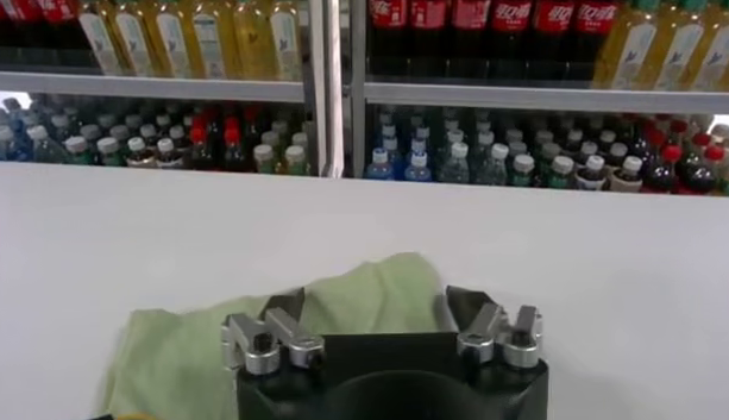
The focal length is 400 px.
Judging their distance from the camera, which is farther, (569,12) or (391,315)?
(569,12)

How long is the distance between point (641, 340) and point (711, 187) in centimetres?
79.6

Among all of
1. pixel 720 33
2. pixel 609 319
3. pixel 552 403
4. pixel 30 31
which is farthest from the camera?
pixel 30 31

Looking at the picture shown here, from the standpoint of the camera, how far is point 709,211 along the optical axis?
0.290 metres

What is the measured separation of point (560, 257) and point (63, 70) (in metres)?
0.949

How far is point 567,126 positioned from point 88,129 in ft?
3.700

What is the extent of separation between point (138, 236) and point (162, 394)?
0.124m

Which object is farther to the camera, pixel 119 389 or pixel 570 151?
pixel 570 151

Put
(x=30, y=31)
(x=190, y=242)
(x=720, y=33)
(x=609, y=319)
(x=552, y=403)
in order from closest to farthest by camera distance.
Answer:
(x=552, y=403) → (x=609, y=319) → (x=190, y=242) → (x=720, y=33) → (x=30, y=31)

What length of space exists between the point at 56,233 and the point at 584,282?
0.340 meters

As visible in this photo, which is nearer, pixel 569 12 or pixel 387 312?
pixel 387 312

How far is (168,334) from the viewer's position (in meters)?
0.200

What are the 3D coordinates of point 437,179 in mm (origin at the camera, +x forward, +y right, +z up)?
(856, 158, 67)

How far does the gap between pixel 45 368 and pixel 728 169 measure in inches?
41.96

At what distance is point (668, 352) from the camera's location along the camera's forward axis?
192 mm

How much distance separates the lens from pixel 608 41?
0.689 metres

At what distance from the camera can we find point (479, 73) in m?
0.728

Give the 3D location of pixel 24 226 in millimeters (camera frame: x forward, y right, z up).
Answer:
(270, -233, -11)

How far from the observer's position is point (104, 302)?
0.218 m

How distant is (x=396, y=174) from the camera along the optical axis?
879mm

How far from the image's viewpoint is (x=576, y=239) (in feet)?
0.862

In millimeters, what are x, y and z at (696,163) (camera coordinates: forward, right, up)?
(770, 661, 92)

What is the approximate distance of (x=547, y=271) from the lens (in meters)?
0.238
